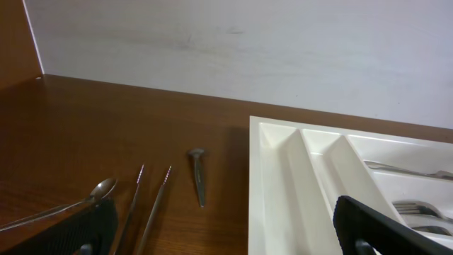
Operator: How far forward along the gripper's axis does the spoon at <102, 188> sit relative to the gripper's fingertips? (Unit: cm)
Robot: 17
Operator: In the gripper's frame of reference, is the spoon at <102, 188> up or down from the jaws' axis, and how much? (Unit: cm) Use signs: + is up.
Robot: -14
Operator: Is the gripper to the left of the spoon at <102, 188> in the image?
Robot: no
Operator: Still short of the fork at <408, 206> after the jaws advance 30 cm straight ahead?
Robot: no
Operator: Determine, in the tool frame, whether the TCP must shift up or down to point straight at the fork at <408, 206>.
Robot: down
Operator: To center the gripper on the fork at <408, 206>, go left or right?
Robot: right
